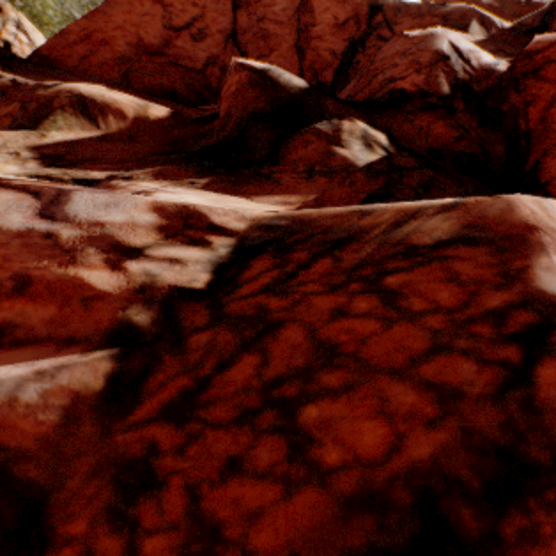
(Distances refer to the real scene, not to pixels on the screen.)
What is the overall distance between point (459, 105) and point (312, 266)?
13193 millimetres

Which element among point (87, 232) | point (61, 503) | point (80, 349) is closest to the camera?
point (61, 503)

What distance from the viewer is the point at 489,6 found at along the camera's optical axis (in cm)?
3002

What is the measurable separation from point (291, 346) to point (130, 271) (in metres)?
1.92

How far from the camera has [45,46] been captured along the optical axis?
25.9 meters

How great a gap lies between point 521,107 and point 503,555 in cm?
1277

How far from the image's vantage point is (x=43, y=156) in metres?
13.6

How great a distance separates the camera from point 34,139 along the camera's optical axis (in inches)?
561

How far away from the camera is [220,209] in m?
6.36

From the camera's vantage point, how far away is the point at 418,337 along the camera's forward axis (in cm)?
385

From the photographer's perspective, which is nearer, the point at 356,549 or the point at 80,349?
the point at 356,549

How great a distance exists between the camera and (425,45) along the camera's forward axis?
55.6ft

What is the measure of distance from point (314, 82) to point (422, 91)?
27.5ft

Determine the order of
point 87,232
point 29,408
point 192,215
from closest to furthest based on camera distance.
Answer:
point 29,408 → point 87,232 → point 192,215

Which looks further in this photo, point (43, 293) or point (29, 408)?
point (43, 293)

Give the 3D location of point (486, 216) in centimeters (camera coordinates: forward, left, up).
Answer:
(473, -178, 53)

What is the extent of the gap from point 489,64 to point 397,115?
4.36 metres

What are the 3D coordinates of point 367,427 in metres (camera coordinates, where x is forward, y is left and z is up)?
(3.54, -0.55, -0.88)

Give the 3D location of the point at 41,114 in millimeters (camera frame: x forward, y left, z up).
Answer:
(15132, 6367, 4484)

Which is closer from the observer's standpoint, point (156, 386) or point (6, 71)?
point (156, 386)

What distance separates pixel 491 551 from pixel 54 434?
295 cm

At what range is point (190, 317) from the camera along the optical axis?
5022 millimetres

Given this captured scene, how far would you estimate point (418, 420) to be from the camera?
346cm
